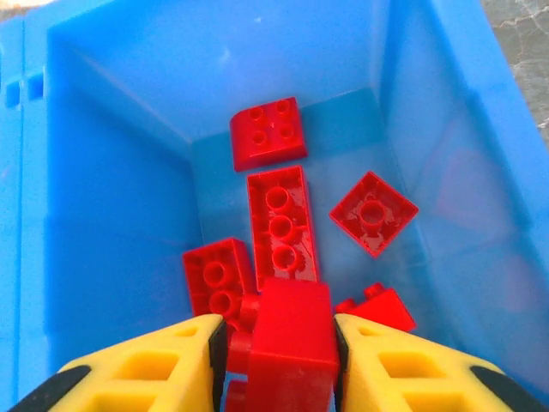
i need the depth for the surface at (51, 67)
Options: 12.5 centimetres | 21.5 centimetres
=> 12.5 centimetres
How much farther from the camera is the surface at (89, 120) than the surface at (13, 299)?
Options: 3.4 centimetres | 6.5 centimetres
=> 3.4 centimetres
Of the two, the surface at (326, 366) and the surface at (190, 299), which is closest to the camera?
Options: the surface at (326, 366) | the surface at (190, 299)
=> the surface at (326, 366)
